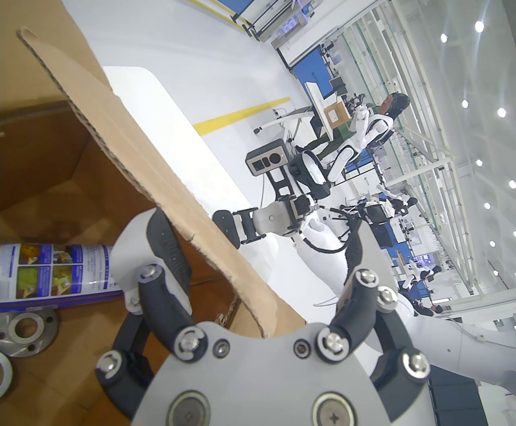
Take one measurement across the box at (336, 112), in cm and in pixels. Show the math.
Real size ≈ 25.3 cm
Opposite edges: (332, 104), (342, 124)
Apparent size = √((342 - 332)² + (124 - 104)²) = 22 px
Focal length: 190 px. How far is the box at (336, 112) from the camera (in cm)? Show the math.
Distance = focal length × real size / apparent size = 190 × 25.3 / 22 = 218.5 cm
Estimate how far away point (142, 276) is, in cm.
7.6
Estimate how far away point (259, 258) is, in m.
0.525
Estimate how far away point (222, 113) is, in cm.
189.8
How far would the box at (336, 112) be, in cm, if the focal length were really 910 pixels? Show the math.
Distance = focal length × real size / apparent size = 910 × 25.3 / 22 = 1046.5 cm
